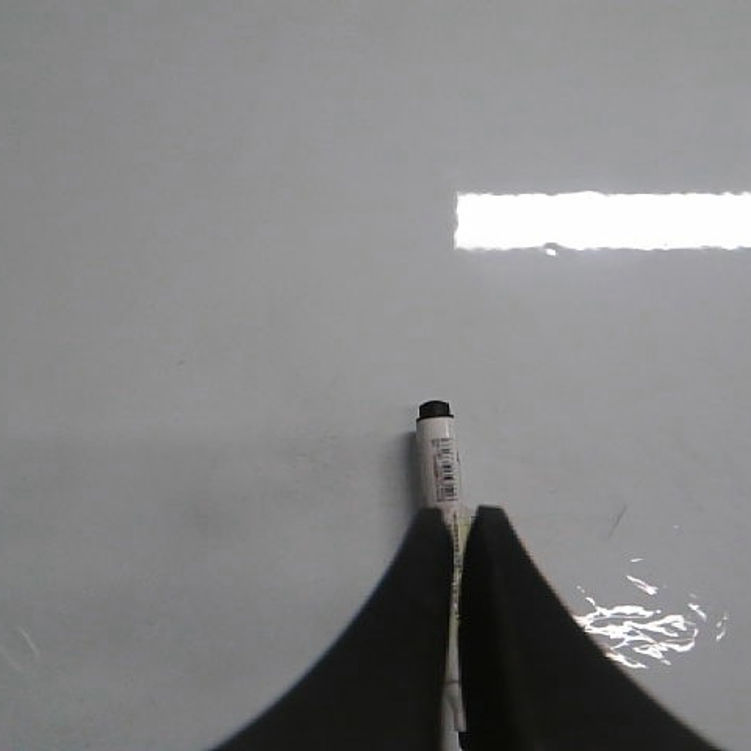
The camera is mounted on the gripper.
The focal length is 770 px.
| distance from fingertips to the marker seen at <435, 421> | 7.7 in |
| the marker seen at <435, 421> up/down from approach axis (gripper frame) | 2.6 in down |
